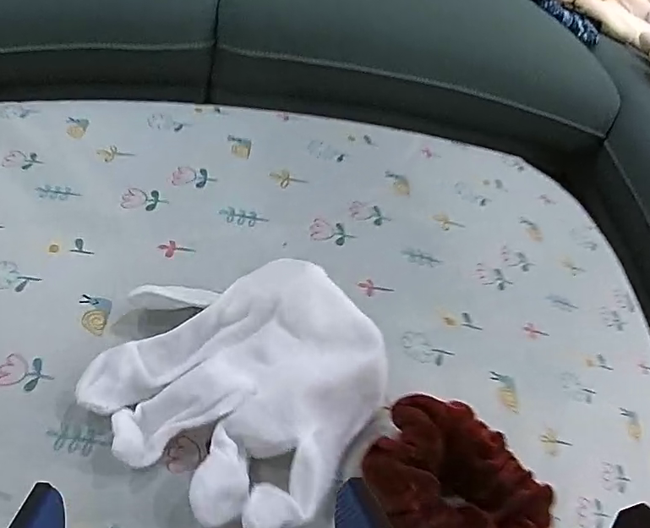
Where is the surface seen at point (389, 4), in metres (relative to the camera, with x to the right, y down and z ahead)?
(0.109, -0.367, 0.675)

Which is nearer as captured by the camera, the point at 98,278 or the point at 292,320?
the point at 292,320

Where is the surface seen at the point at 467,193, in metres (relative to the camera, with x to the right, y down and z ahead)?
(0.094, -0.048, 0.332)

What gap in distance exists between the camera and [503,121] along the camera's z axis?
795 millimetres

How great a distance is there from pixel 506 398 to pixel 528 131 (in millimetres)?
697

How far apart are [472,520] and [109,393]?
142 mm

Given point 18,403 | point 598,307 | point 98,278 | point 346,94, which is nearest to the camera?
point 18,403

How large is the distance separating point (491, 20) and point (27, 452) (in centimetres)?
83.8

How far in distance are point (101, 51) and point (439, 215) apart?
0.512m

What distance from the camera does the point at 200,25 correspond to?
62.0 centimetres

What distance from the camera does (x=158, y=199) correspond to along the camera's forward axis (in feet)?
0.839

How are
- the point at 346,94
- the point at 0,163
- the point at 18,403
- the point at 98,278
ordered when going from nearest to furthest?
1. the point at 18,403
2. the point at 98,278
3. the point at 0,163
4. the point at 346,94

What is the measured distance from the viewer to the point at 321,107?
74.7cm

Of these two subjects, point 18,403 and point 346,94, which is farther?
point 346,94

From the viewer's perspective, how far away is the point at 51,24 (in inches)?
21.74

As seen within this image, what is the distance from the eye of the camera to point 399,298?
258 millimetres

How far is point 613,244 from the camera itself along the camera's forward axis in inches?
32.92

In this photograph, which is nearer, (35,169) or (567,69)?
(35,169)

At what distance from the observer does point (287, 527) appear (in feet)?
0.519

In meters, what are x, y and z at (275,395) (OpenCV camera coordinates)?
(-0.017, 0.047, 0.181)

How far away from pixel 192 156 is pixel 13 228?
106 millimetres

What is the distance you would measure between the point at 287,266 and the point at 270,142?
0.127m

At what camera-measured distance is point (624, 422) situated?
0.837ft
